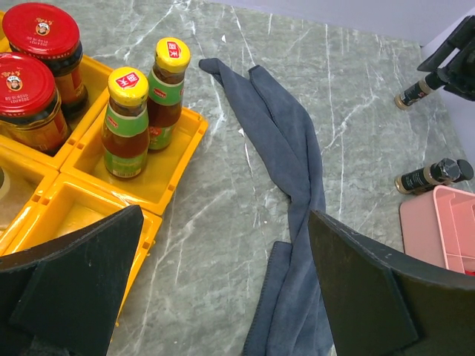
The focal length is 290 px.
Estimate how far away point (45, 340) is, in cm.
7.7
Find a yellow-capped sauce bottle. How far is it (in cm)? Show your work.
Location: (126, 140)
Edges: (104, 122), (148, 122)
Apparent span = 148 − 104 = 44 px
Real span ≈ 4.2 cm
Depth = focal length × real span / apparent span = 290 × 4.2 / 44 = 27.7 cm
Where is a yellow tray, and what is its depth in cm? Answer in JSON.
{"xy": [151, 190], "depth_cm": 41.0}
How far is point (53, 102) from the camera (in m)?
0.283
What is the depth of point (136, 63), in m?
0.470
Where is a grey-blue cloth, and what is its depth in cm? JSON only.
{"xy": [289, 325], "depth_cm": 40.3}
